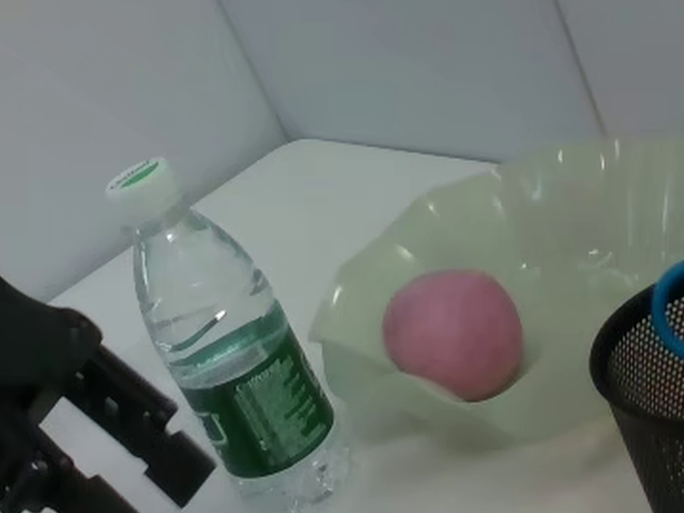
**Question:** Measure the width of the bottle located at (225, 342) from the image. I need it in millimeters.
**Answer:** 57 millimeters.

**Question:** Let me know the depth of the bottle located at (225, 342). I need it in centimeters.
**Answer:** 50.5 centimeters.

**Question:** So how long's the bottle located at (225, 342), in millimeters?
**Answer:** 178 millimeters.

